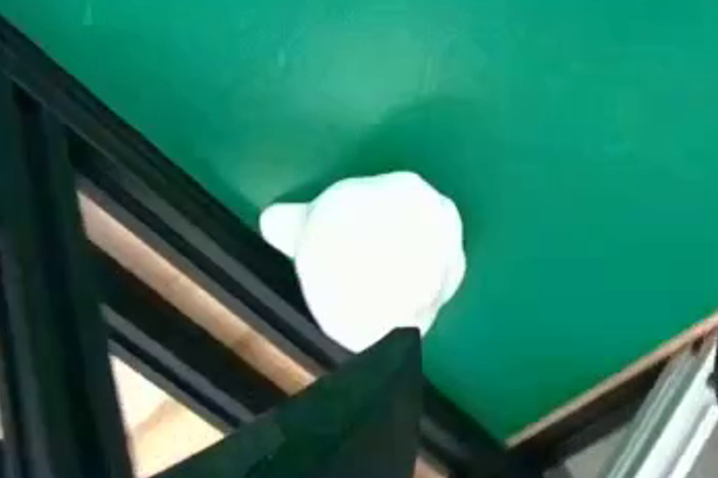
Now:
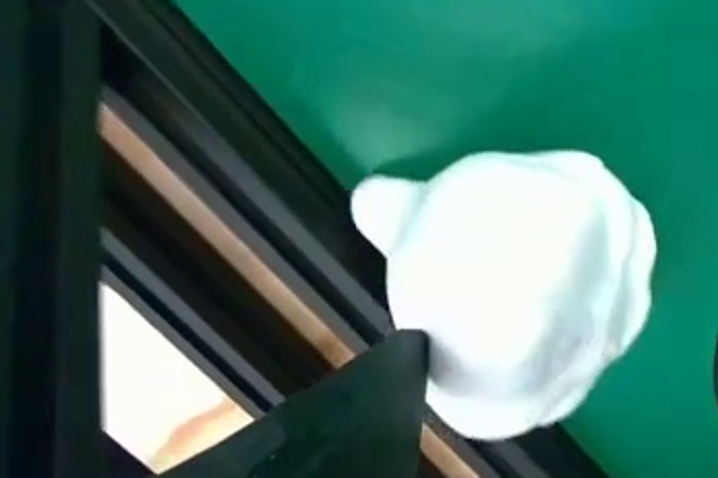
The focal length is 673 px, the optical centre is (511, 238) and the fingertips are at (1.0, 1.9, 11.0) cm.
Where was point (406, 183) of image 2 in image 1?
[295, 205]
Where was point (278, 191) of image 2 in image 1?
[206, 231]
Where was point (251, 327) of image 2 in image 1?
[190, 340]
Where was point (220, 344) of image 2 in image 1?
[167, 357]
